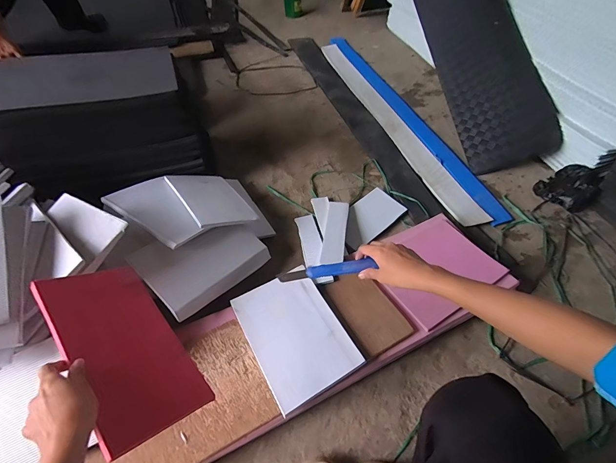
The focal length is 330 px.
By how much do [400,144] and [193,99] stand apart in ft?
2.884

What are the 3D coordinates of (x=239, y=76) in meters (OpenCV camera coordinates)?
(-0.319, -0.735, 1.571)

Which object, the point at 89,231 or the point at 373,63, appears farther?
the point at 373,63

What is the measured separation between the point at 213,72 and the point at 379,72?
0.800 meters

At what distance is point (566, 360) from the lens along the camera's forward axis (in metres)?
0.325

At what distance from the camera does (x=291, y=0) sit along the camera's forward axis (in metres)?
2.021

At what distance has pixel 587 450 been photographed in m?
0.591

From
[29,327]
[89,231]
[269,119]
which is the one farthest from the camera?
[269,119]

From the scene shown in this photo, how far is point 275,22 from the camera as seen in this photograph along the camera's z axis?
2.165 m

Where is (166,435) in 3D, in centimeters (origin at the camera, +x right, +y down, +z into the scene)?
(-24.6, 35.4, 58.3)

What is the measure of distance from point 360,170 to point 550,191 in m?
0.600

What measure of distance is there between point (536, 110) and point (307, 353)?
1149 millimetres

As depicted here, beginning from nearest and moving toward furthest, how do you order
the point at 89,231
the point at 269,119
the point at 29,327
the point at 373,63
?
the point at 29,327 → the point at 89,231 → the point at 269,119 → the point at 373,63

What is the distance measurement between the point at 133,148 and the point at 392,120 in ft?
2.958

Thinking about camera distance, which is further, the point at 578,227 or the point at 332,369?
the point at 578,227

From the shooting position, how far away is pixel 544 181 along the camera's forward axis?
102.2 cm

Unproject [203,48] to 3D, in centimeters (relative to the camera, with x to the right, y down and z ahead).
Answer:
(-49.5, -87.1, 159.3)

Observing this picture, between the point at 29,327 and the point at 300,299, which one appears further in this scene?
the point at 300,299

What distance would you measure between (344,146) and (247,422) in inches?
36.06

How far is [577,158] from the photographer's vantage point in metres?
1.043

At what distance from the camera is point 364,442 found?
0.626 m

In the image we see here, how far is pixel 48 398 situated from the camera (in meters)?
0.352

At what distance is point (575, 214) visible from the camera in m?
0.955
